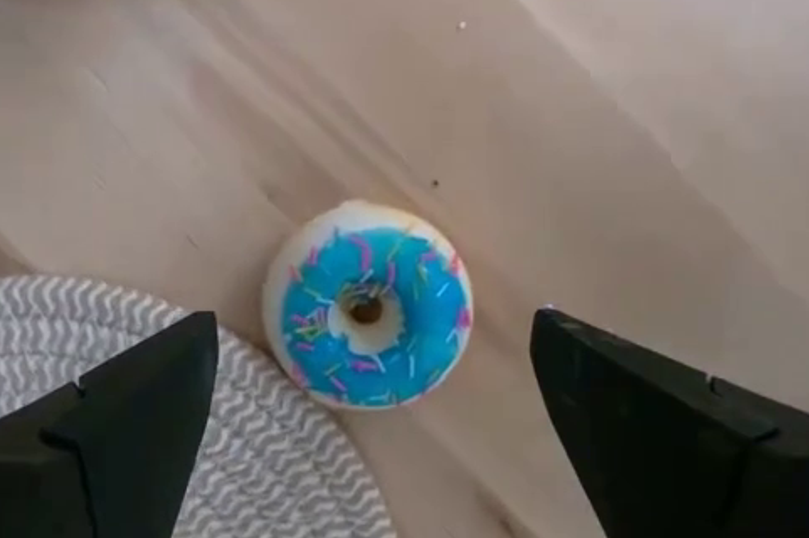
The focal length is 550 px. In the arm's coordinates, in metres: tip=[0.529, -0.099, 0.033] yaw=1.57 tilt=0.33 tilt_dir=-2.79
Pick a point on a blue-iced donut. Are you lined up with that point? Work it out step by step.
Blue-iced donut: pixel (365, 308)
Going straight down, the gripper lands at: (386, 316)
Offset right in the picture ≈ -0.005 m
Offset up in the picture ≈ 0.001 m
Picture right, in the arm's axes = (cos(yaw), sin(yaw)) = (cos(1.57), sin(1.57)) = (0.001, 1.000)
Picture up, in the arm's axes = (-sin(yaw), cos(yaw)) = (-1.000, 0.001)
Move = offset right × picture right + offset up × picture up = -0.005 × (0.001, 1.000) + 0.001 × (-1.000, 0.001) = (-0.001, -0.005) m
Target = tip + move = (0.529, -0.099) + (-0.001, -0.005) = (0.528, -0.104) m
Length of the move = √((-0.001)² + (-0.005)²) = 0.005 m
Lined up (within 0.02 m)? 0.005 < 0.02, so yes
